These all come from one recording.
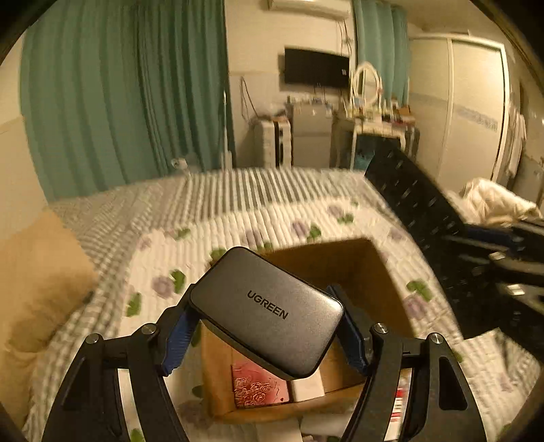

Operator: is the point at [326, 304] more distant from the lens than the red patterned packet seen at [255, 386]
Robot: no
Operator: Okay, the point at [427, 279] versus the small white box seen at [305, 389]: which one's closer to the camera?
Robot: The small white box seen at [305, 389] is the nearer one.
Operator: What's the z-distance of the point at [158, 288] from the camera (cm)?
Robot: Depth: 32.2 cm.
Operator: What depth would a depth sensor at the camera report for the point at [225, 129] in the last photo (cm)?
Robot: Roughly 202.5 cm.
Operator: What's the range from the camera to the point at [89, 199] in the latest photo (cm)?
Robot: 56.8 cm, roughly.
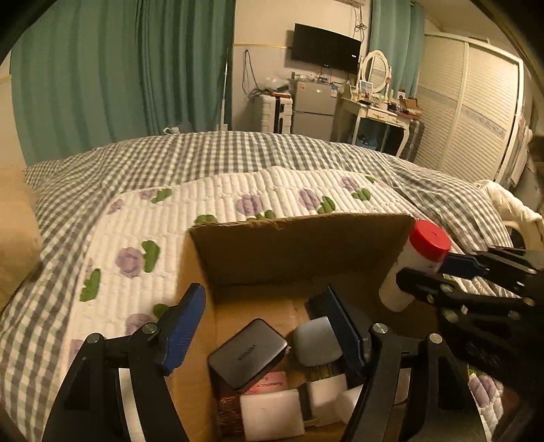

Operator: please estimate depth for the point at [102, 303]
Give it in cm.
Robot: Roughly 18.0 cm from the viewpoint.
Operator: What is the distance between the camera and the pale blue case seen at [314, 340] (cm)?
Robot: About 18.4 cm from the camera.
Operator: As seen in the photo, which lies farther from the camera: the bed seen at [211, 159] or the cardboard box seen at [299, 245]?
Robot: Farther: the bed
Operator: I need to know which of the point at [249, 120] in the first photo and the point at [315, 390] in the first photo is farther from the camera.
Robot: Looks like the point at [249, 120] in the first photo.
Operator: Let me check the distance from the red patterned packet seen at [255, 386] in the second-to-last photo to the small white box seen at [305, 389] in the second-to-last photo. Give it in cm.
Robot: 6.6 cm
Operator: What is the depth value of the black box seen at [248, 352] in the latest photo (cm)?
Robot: It's 16.0 cm away.
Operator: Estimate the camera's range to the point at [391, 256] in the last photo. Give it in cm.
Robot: About 21.6 cm.
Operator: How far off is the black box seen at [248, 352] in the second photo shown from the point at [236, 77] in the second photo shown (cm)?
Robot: Straight line: 221.8 cm.
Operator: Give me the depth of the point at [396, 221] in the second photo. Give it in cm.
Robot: The depth is 18.4 cm.
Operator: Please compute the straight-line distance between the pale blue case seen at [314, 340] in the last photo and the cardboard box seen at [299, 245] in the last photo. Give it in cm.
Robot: That's roughly 9.6 cm.
